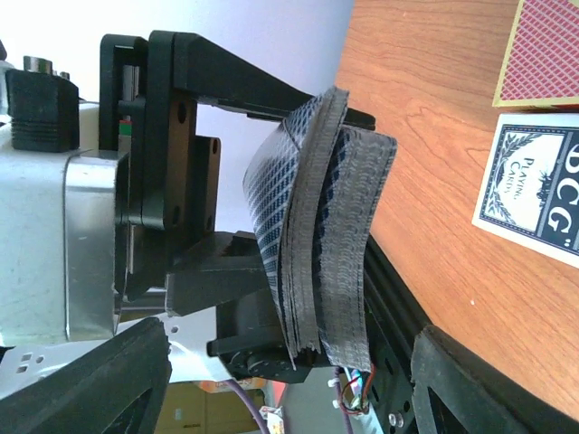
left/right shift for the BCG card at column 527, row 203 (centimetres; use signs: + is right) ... 11.5
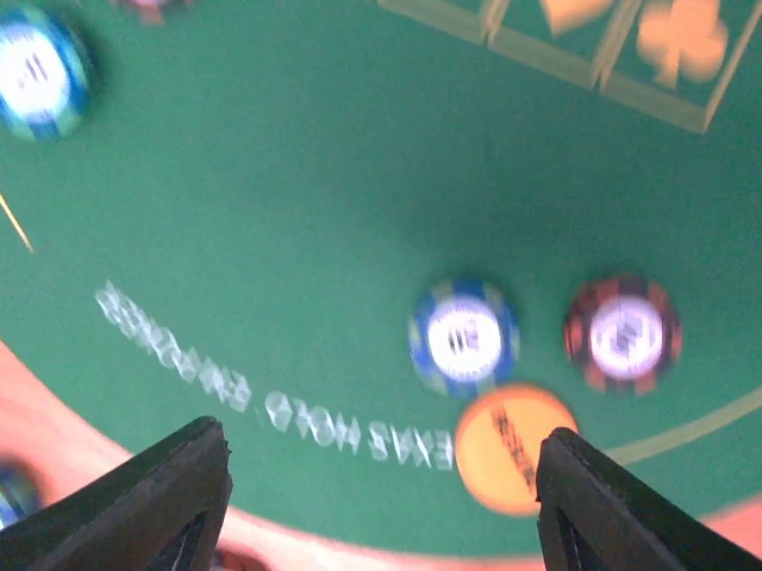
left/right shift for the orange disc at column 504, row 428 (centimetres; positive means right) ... 4.6
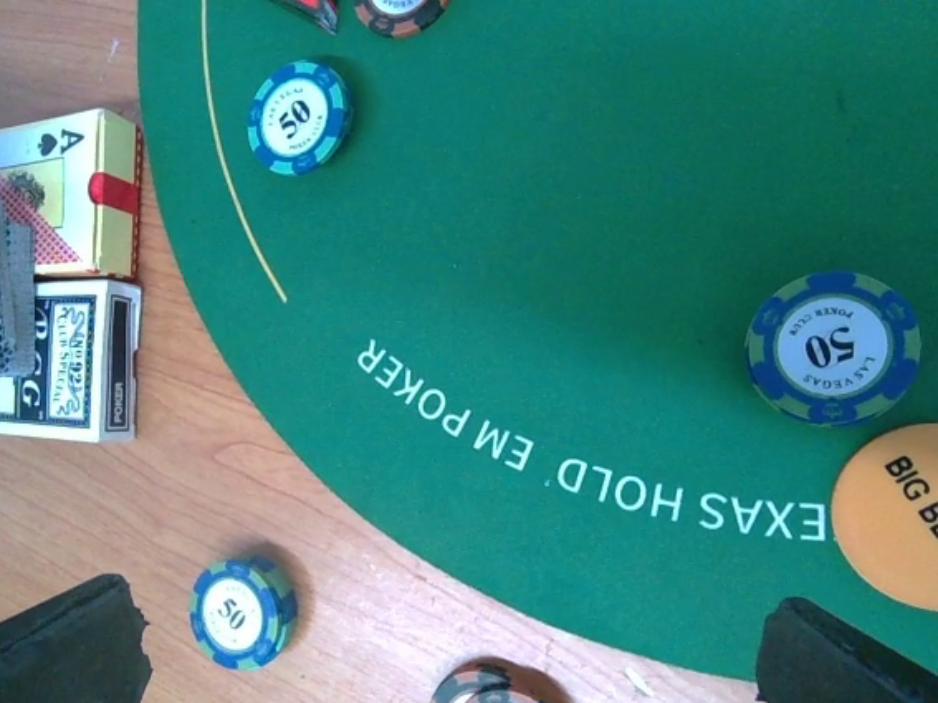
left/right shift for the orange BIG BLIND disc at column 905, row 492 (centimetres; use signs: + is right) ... 11.9
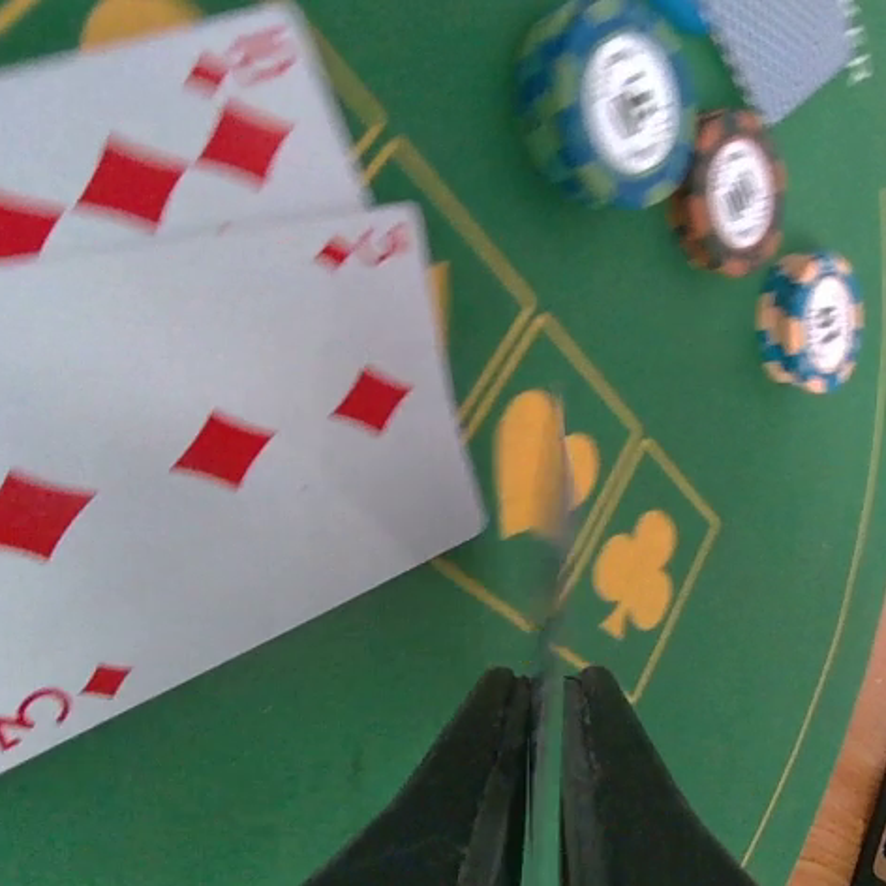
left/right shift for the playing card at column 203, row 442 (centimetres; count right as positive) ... -5.2
